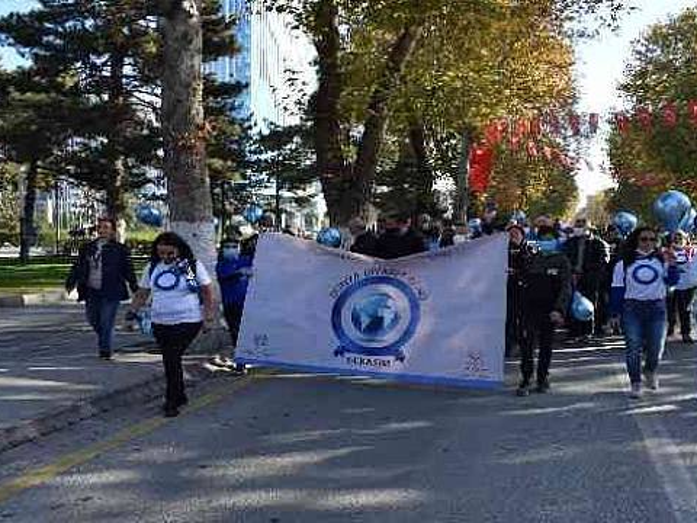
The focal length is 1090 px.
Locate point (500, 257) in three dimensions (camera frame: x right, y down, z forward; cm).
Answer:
(153, -4, 1092)

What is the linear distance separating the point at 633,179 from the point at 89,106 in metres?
43.2

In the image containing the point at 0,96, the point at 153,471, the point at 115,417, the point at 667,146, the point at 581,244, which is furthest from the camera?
the point at 667,146

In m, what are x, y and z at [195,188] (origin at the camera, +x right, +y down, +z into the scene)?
(-1.98, -0.95, 14.21)

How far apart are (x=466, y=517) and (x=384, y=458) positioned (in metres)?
1.72

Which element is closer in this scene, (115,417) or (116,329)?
(115,417)

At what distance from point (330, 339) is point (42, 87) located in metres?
31.4

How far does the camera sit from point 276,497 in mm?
6472

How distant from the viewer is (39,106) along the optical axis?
37.7 m

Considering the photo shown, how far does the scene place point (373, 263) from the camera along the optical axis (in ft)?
37.6

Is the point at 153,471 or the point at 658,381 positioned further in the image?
the point at 658,381

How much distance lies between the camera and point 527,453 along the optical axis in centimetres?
765

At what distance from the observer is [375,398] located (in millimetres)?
10436

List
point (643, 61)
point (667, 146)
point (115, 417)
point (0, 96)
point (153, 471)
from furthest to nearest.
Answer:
point (643, 61)
point (667, 146)
point (0, 96)
point (115, 417)
point (153, 471)

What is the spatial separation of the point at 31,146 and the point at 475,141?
17.5 meters

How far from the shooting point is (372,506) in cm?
623

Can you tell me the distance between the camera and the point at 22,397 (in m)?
10.1

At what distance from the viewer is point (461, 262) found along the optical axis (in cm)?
1110

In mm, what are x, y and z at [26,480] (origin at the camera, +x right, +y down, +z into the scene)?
(-2059, 1400, 7083)

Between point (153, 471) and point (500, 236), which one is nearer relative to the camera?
point (153, 471)

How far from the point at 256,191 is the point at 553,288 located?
51.7 m

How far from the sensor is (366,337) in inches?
443

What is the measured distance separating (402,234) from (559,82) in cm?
3083
